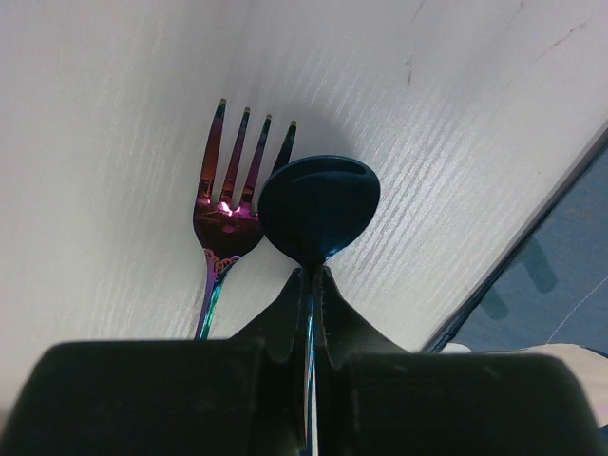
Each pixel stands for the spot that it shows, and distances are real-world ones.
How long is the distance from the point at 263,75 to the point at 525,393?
0.10 m

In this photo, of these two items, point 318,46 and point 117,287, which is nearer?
point 318,46

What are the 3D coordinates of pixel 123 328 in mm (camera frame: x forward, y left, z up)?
(156, 79, -42)

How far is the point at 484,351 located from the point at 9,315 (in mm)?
182

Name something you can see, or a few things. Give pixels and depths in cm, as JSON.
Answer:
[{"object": "iridescent purple fork", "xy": [230, 195], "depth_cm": 12.7}, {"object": "dark blue spoon", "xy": [318, 208], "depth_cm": 12.4}]

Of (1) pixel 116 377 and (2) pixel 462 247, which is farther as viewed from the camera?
(2) pixel 462 247

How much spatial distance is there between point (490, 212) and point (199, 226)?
0.11 meters

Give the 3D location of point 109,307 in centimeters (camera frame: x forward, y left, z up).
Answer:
(15.0, 8.1, -3.2)

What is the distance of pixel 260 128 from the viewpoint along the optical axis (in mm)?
118

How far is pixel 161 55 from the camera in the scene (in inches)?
4.17

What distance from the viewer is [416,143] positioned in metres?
0.12

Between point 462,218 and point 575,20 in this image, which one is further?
point 462,218

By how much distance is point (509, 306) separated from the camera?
0.531ft

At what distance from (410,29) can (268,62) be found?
0.139ft

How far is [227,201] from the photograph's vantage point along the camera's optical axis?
12.7 cm

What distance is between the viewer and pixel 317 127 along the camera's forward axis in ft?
0.39

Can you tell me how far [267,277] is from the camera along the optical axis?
0.484 ft

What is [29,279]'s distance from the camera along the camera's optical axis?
141 mm
